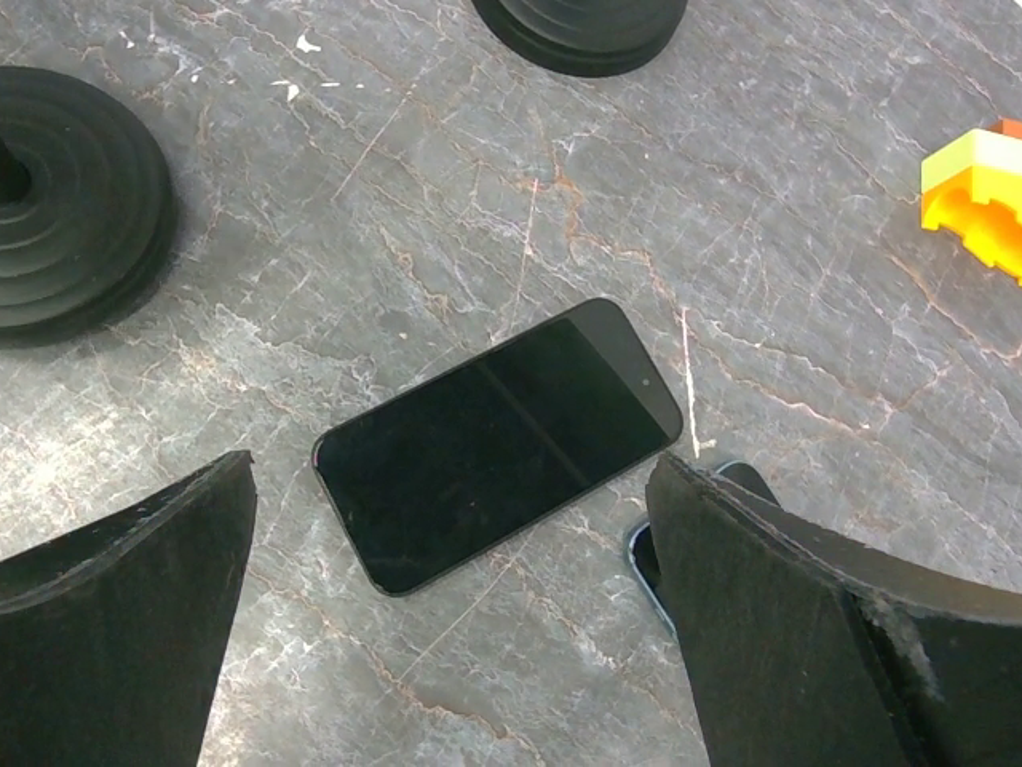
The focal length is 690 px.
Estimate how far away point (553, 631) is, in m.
0.28
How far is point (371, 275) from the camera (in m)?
0.29
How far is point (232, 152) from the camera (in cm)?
29.7
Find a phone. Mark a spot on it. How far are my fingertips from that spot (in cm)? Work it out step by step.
Where the fingertips would meet: pixel (450, 463), depth ≈ 15.0 cm
Phone: pixel (463, 459), depth ≈ 27.9 cm
Ahead = object depth - fingertip depth = 27.9 - 15.0 = 12.9 cm
Right of the fingertips ≈ 0.4 cm
Down from the fingertips ≈ 1.3 cm
Straight-line distance = √(ahead² + right² + down²) = √(12.9² + 0.4² + 1.3²) = 13.0 cm
